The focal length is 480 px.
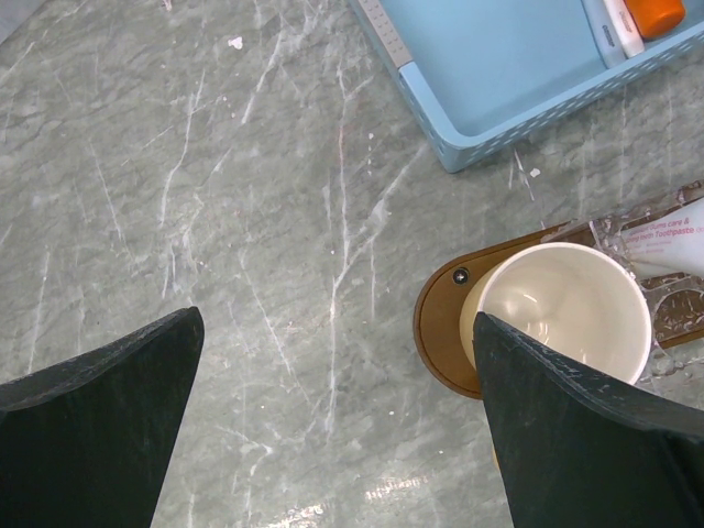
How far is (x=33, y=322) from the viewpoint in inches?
14.55

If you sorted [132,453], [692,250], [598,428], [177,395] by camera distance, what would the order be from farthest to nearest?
[692,250], [177,395], [132,453], [598,428]

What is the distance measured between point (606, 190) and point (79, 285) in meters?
0.41

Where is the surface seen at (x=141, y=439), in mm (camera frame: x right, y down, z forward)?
(-49, 41, 109)

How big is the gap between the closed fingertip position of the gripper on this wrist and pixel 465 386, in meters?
0.20

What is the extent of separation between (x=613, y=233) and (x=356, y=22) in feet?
0.86

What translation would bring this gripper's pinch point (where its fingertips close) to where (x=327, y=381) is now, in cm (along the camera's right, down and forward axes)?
(-1.3, 6.8, 20.0)

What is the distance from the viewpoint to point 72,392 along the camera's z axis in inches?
3.26

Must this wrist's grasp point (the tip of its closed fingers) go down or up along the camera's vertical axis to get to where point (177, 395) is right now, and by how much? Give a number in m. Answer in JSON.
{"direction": "down", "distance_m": 0.018}

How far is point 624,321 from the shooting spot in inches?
8.97

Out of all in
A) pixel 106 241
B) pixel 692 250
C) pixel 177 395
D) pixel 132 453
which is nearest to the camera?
pixel 132 453

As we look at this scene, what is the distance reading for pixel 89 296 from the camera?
0.37 metres

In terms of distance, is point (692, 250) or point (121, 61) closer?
point (692, 250)

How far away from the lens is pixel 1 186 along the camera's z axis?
0.39m

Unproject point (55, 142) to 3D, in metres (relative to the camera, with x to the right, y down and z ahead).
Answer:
(-0.242, -0.099, 0.387)

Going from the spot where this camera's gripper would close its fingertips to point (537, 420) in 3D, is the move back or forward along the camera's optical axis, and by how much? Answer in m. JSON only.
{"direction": "back", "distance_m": 0.052}

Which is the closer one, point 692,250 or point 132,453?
point 132,453

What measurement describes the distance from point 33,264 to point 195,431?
186mm

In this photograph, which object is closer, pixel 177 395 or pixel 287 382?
pixel 177 395

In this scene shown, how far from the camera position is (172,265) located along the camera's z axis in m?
0.37

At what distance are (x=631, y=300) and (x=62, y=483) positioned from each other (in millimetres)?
229

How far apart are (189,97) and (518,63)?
0.859 ft

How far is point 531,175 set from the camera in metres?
0.36

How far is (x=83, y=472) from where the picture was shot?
0.283 ft

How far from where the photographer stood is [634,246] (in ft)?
0.79

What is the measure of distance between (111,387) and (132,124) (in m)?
0.34

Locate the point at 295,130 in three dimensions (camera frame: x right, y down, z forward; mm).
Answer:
(-44, -105, 374)
